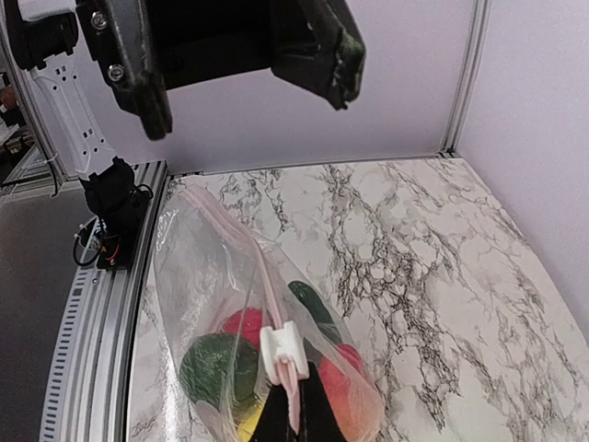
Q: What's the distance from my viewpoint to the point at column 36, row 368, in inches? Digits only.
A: 13.5
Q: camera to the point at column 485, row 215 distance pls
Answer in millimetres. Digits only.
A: 556
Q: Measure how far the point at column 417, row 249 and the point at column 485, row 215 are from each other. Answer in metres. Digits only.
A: 0.196
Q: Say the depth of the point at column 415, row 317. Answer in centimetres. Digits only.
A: 41.5
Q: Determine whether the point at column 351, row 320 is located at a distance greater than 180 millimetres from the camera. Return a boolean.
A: True
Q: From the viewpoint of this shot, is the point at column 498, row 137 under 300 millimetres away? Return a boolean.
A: False
